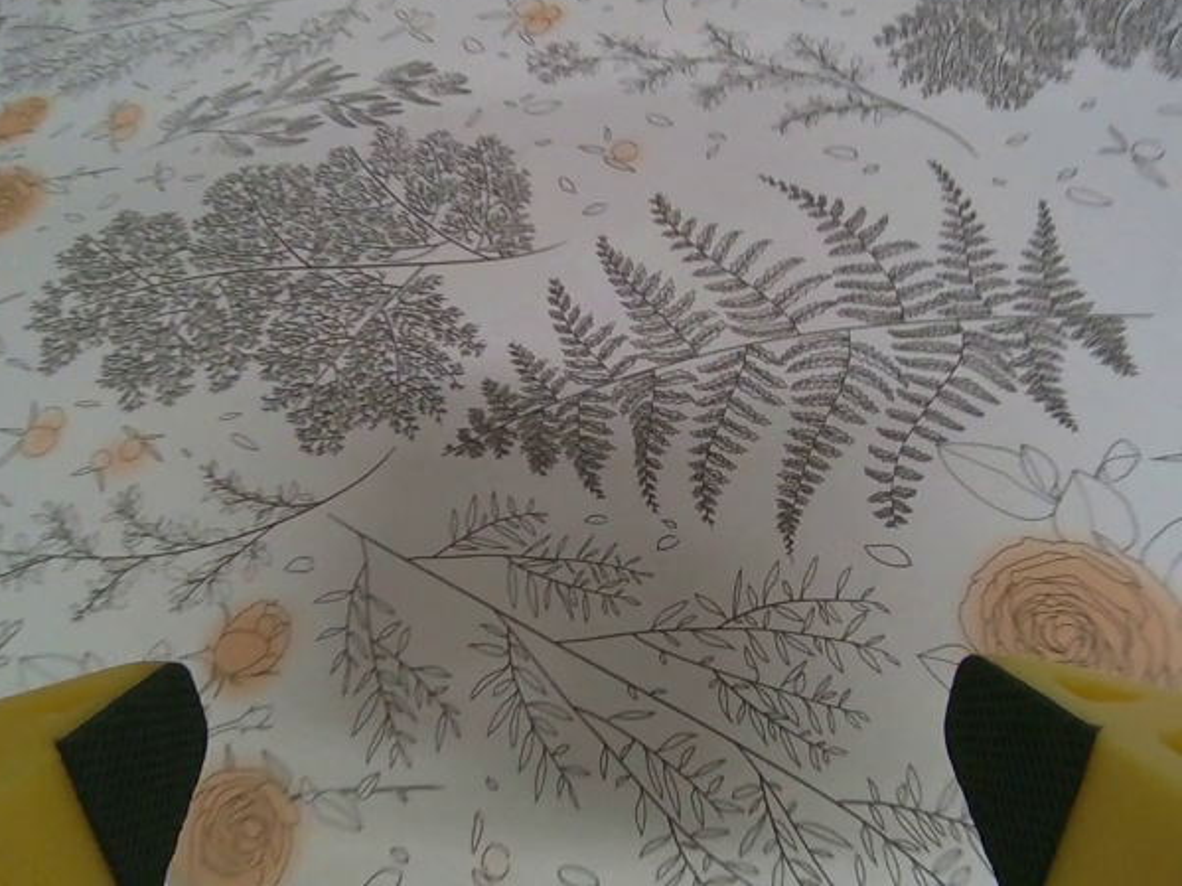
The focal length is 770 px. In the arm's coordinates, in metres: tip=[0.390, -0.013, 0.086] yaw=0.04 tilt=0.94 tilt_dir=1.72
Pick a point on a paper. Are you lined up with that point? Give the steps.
Paper: at (571, 364)
Where the gripper would land if lowered vertically: (625, 740)
Offset right in the picture ≈ -0.008 m
Offset up in the picture ≈ 0.088 m
Picture right, in the arm's axes = (cos(yaw), sin(yaw)) = (cos(0.04), sin(0.04)) = (0.999, 0.040)
Picture up, in the arm's axes = (-sin(yaw), cos(yaw)) = (-0.040, 0.999)
Move = offset right × picture right + offset up × picture up = -0.008 × (0.999, 0.040) + 0.088 × (-0.040, 0.999) = (-0.012, 0.088) m
New position = tip + move = (0.390, -0.013) + (-0.012, 0.088) = (0.378, 0.075) m
Length of the move = √((-0.012)² + 0.088²) = 0.089 m
Lined up (within 0.02 m)? 0.089 ≥ 0.02, so no
